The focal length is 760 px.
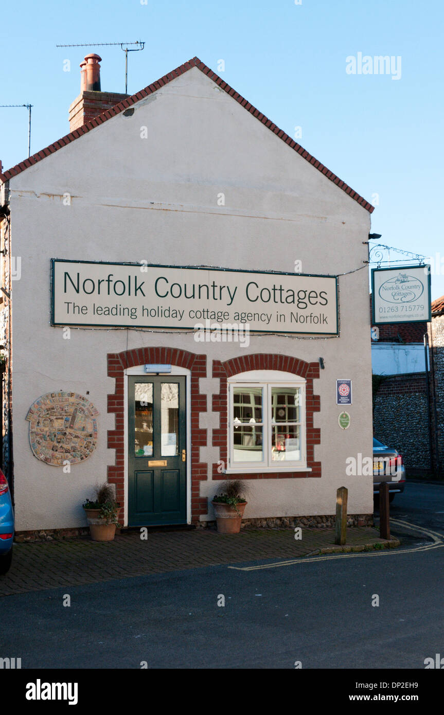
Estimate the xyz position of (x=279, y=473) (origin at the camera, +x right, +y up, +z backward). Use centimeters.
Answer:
(99, -202, -1327)

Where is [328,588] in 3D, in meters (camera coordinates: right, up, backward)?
(1.21, -2.63, -8.70)

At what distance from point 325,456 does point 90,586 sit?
5778 millimetres

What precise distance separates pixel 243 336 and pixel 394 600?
241 inches

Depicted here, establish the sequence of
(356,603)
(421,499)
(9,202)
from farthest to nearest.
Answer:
(421,499) > (9,202) > (356,603)

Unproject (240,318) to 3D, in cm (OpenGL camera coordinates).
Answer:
(32, 68, -1316)

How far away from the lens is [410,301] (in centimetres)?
1466

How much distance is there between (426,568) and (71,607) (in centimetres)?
464

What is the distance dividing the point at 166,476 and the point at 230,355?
2.31 meters

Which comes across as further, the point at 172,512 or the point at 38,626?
the point at 172,512

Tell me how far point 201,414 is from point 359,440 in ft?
10.2

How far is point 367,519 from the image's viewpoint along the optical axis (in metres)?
13.8

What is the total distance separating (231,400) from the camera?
13.1 m

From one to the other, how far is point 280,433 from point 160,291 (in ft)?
10.8

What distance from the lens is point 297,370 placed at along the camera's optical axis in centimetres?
1348

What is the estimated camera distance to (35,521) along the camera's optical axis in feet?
38.4

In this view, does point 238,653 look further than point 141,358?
No

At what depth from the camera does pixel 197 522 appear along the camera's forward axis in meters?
12.8

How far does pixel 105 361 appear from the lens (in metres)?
12.3

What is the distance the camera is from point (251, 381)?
13.2 metres

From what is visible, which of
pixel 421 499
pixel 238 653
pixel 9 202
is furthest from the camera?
pixel 421 499

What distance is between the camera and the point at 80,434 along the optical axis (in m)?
12.1
